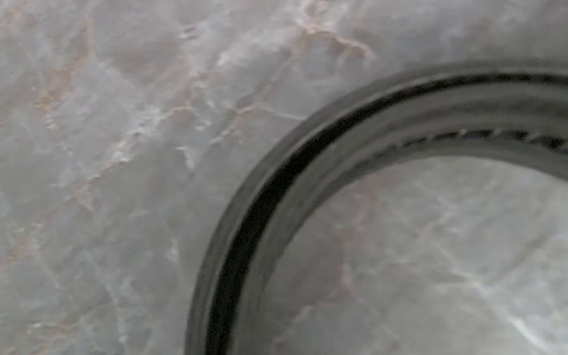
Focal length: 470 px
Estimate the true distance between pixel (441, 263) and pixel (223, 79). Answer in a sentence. The vector from pixel (441, 263) to pixel (223, 79) has a length of 0.064 metres.
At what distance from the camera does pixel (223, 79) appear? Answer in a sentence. The range from the camera to pixel (223, 79) is 0.117 metres.
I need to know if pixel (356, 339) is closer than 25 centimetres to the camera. yes
